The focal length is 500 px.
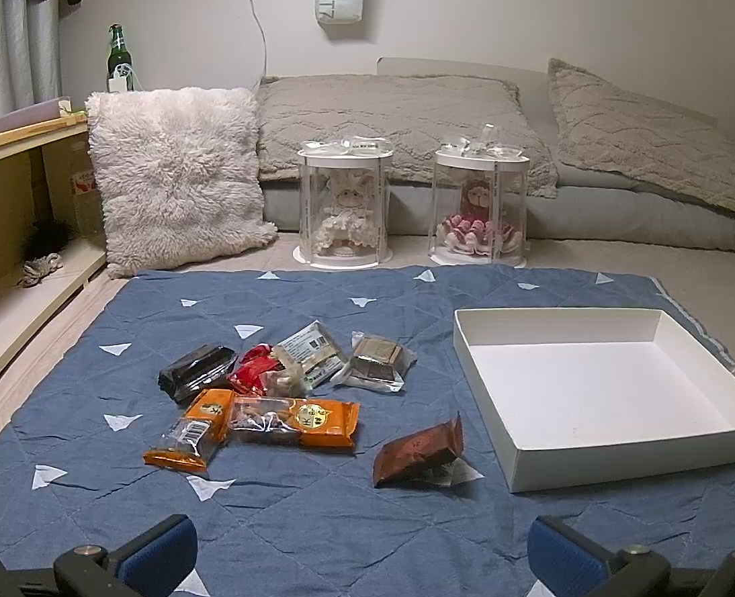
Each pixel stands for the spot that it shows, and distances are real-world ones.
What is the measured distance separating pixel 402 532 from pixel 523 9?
1.474 metres

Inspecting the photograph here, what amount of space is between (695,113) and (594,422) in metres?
1.492

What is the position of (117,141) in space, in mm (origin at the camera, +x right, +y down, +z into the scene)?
(-449, -310, 814)

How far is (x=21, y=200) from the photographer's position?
36.92 inches

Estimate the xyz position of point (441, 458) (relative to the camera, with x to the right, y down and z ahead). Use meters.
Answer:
(0.062, 0.131, 0.399)

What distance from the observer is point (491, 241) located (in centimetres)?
93.7

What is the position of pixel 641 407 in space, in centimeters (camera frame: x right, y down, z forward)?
(32.0, 11.3, 51.4)

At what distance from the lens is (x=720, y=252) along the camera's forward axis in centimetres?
116.5

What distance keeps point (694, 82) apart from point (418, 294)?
1416mm

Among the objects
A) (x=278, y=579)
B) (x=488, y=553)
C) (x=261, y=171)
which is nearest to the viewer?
(x=278, y=579)

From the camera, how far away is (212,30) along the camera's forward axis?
125.7 cm

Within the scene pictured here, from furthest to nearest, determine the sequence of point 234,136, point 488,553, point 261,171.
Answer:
point 261,171, point 234,136, point 488,553

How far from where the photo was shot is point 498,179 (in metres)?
0.887

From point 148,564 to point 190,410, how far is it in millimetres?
374

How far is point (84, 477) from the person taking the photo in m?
0.375

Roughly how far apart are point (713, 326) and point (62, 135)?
1176mm

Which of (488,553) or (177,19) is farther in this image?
(177,19)

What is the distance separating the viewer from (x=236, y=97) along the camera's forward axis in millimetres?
995

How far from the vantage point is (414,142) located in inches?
43.84

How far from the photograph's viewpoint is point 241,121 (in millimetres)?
981

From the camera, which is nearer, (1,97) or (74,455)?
(74,455)

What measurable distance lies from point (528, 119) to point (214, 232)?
37.77 inches

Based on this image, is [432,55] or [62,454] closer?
[62,454]
